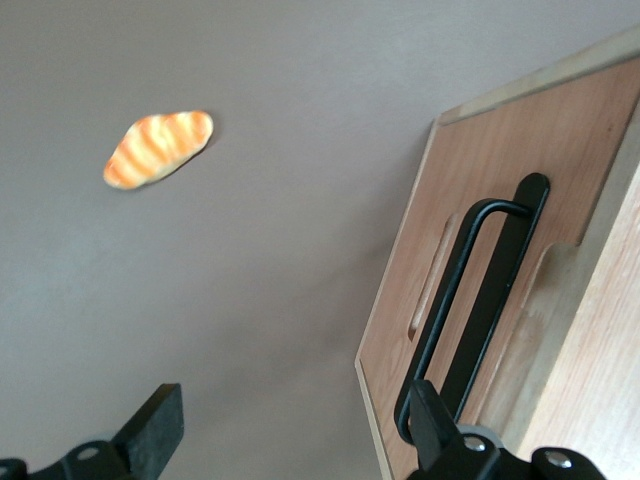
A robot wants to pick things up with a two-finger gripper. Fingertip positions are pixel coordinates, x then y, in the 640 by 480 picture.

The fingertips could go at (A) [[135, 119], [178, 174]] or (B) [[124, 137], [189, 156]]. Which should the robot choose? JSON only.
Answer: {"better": "A", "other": "finger_hits_object"}

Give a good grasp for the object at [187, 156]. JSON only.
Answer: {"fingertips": [[134, 114], [180, 177]]}

